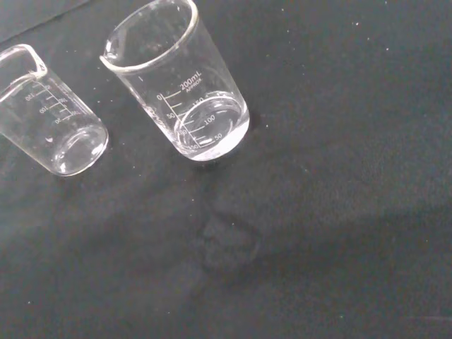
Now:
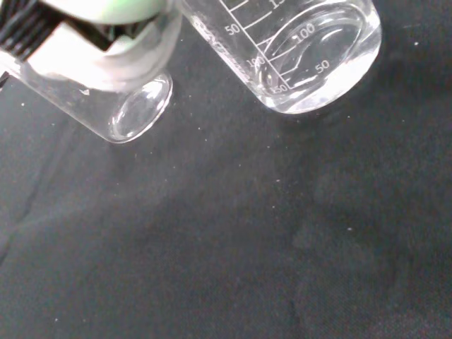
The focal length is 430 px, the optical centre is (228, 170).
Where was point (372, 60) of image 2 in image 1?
[244, 133]
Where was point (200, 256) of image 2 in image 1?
[143, 247]
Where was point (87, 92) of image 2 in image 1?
[48, 139]
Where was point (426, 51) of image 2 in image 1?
[272, 130]
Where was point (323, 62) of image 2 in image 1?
[218, 133]
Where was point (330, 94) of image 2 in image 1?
[221, 151]
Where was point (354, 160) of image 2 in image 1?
[235, 188]
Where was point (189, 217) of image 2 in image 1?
[132, 225]
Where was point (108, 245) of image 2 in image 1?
[67, 248]
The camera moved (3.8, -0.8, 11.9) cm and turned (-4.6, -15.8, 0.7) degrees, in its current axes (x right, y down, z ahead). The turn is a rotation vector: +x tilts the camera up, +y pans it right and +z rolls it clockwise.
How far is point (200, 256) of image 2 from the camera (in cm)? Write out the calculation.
Same point in image 1: (143, 247)
Lens distortion: small
With the camera's turn undone = (143, 247) rotated by (4.6, 15.8, -0.7) degrees = (264, 211)
Parallax in x = 264 - 200 = 64 px
Pixels from centre = 264 - 228 = 36 px
Depth = (focal length * move right - pixels from centre * move ahead) / parallax = (430 * 3.8 - 36 * 11.9) / 64 = (1634 - 428.4) / 64 = 1205.6 / 64 = 18.8 cm
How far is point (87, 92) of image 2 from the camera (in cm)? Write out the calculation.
Same point in image 1: (48, 139)
Lens distortion: small
With the camera's turn undone = (48, 139) rotated by (4.6, 15.8, -0.7) degrees = (174, 109)
Parallax in x = 174 - 87 = 87 px
Pixels from centre = 174 - 228 = -54 px
Depth = (focal length * move right - pixels from centre * move ahead) / parallax = (430 * 3.8 - (-54) * 11.9) / 87 = (1634 - (-642.6)) / 87 = 2276.6 / 87 = 26.2 cm
